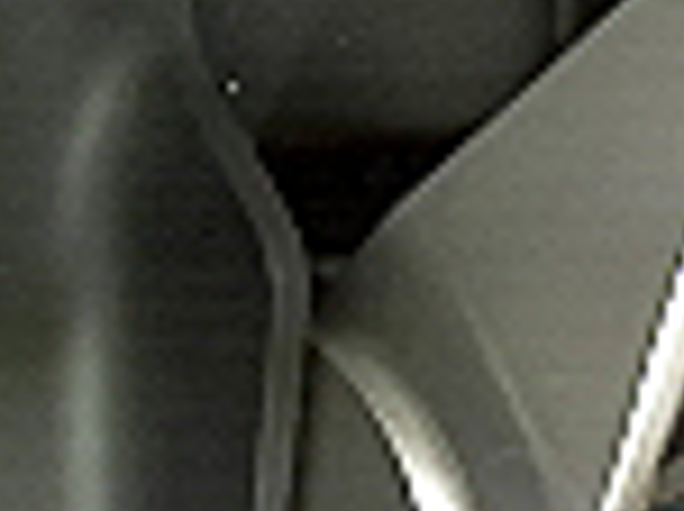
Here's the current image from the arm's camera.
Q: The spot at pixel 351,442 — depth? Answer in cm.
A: approx. 19.0 centimeters
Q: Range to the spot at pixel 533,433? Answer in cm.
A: approx. 16.5 centimeters
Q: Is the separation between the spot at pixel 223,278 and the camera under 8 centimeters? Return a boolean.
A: false
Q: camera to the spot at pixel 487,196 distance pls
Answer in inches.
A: approx. 6.6 inches
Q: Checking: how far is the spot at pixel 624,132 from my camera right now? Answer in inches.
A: approx. 6.0 inches
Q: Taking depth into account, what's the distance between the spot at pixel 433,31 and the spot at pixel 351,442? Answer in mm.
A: approx. 163 millimeters
